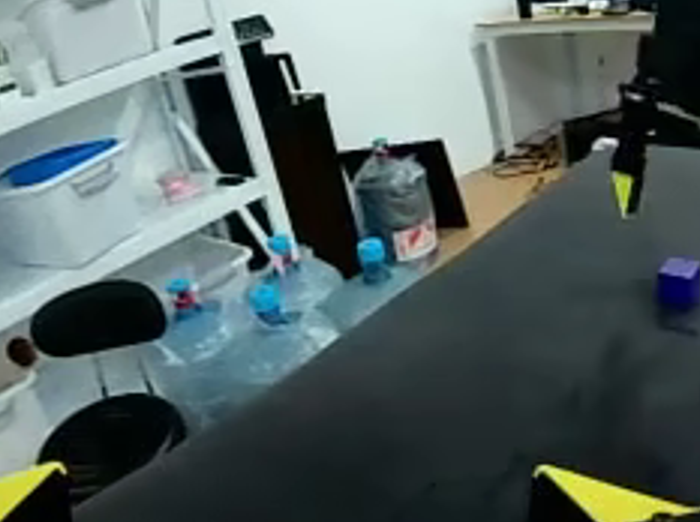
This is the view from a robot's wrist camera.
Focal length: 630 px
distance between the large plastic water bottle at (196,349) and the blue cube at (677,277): 110 centimeters.
